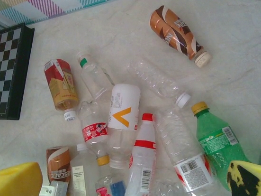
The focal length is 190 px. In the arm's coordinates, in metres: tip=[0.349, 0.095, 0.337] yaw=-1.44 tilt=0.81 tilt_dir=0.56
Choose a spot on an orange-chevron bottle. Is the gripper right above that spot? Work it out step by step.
Orange-chevron bottle: pixel (123, 112)
Going straight down, the gripper lands at: (194, 155)
Gap right in the image ≈ -0.137 m
Gap up in the image ≈ 0.089 m
Image right, in the arm's axes = (cos(yaw), sin(yaw)) = (cos(-1.44), sin(-1.44)) = (0.130, -0.991)
Image up, in the arm's axes = (-sin(yaw), cos(yaw)) = (0.991, 0.130)
Move = gap right × image right + gap up × image up = -0.137 × (0.130, -0.991) + 0.089 × (0.991, 0.130) = (0.070, 0.147) m
New position = tip + move = (0.349, 0.095) + (0.070, 0.147) = (0.419, 0.242) m
Length of the move = √(0.070² + 0.147²) = 0.163 m
Lined up (within 0.02 m)? 0.163 ≥ 0.02, so no
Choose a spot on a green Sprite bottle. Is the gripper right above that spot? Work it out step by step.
Green Sprite bottle: pixel (216, 143)
Going straight down, the gripper lands at: (194, 155)
Gap right in the image ≈ 0.038 m
Gap up in the image ≈ 0.020 m
Image right, in the arm's axes = (cos(yaw), sin(yaw)) = (cos(-1.44), sin(-1.44)) = (0.130, -0.991)
Image up, in the arm's axes = (-sin(yaw), cos(yaw)) = (0.991, 0.130)
Move = gap right × image right + gap up × image up = 0.038 × (0.130, -0.991) + 0.020 × (0.991, 0.130) = (0.025, -0.035) m
New position = tip + move = (0.349, 0.095) + (0.025, -0.035) = (0.374, 0.060) m
Length of the move = √(0.025² + (-0.035)²) = 0.043 m
Lined up (within 0.02 m)? 0.043 ≥ 0.02, so no
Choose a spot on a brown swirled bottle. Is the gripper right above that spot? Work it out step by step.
Brown swirled bottle: pixel (178, 31)
Going straight down, the gripper lands at: (194, 155)
Gap right in the image ≈ -0.008 m
Gap up in the image ≈ 0.251 m
Image right, in the arm's axes = (cos(yaw), sin(yaw)) = (cos(-1.44), sin(-1.44)) = (0.130, -0.991)
Image up, in the arm's axes = (-sin(yaw), cos(yaw)) = (0.991, 0.130)
Move = gap right × image right + gap up × image up = -0.008 × (0.130, -0.991) + 0.251 × (0.991, 0.130) = (0.248, 0.041) m
New position = tip + move = (0.349, 0.095) + (0.248, 0.041) = (0.597, 0.136) m
Length of the move = √(0.248² + 0.041²) = 0.251 m
Lined up (within 0.02 m)? 0.251 ≥ 0.02, so no
